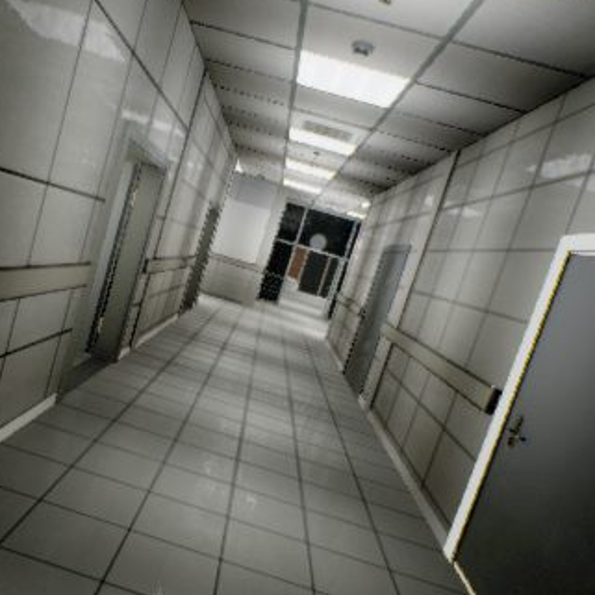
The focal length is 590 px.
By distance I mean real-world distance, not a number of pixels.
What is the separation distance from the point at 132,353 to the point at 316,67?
3.64 metres

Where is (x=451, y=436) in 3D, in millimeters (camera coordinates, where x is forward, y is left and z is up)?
(4710, -1135, -1078)

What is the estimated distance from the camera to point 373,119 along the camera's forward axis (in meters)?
6.86

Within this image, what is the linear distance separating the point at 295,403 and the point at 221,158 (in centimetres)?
495

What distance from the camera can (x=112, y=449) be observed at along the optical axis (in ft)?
12.7

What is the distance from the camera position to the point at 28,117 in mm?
2707

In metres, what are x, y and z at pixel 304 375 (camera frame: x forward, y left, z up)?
(8.84, -0.05, -1.17)

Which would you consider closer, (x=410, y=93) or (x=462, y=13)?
(x=462, y=13)

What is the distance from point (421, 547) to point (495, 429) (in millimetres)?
935

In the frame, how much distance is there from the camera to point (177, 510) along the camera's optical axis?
11.0 ft

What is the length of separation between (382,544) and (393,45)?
354cm

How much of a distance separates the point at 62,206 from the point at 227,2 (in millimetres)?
2216

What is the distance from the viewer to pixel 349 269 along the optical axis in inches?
519

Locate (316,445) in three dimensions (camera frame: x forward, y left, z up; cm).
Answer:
(553, -14, -139)

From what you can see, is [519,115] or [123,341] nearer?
[519,115]

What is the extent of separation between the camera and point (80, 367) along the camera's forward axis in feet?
17.7

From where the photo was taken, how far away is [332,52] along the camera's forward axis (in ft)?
16.8

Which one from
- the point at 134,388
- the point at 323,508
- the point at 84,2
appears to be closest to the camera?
the point at 84,2

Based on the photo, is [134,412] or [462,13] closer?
[462,13]

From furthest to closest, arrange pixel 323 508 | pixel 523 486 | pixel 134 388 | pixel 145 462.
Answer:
pixel 134 388 > pixel 323 508 > pixel 145 462 > pixel 523 486

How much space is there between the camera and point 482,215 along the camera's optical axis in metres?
5.71

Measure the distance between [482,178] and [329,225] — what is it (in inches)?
522

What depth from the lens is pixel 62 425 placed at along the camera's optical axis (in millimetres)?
3976
